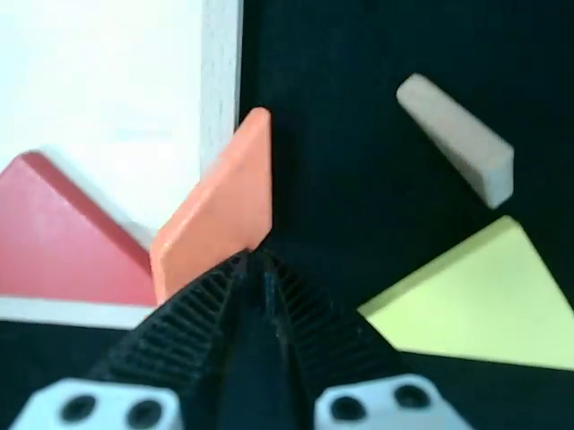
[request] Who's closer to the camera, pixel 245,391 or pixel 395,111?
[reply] pixel 395,111
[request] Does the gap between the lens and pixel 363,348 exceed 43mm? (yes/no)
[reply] yes
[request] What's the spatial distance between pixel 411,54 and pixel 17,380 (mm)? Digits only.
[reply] 188
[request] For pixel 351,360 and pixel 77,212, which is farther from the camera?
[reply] pixel 77,212
